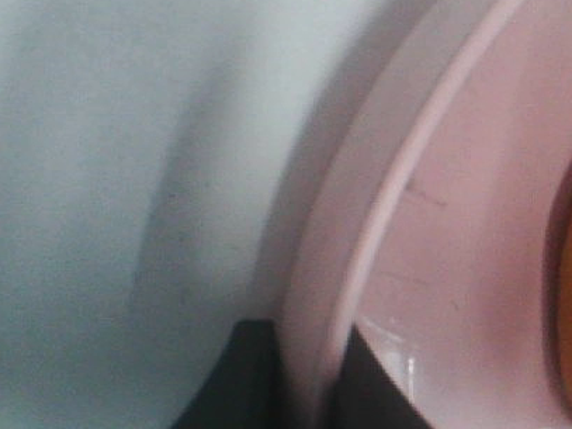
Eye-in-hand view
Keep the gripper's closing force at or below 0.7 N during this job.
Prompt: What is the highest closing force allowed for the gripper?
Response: The closing force must not go above 0.7 N.

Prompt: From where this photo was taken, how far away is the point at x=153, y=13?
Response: approx. 4 inches

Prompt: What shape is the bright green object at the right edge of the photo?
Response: The object at the right edge is orange, not green, and only its curved side is in view.

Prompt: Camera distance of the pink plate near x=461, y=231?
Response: approx. 6 inches

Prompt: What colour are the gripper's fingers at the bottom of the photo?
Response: black or very dark

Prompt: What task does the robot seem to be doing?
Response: grasping a pink dish by its rim

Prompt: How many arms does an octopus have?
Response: eight

